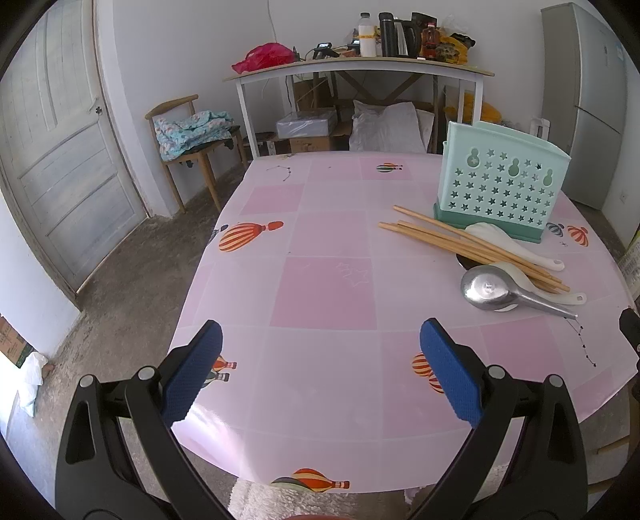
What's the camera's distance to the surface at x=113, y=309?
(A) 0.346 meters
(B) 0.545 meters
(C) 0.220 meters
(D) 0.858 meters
D
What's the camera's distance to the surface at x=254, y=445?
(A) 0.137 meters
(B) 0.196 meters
A
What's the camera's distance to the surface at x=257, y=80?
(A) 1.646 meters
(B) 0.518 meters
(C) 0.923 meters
C
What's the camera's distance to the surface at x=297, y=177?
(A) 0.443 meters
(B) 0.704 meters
A
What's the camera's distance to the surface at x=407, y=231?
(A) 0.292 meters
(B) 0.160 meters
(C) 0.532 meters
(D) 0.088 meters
A
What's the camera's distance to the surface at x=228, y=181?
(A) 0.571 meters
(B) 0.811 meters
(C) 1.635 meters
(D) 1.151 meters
C
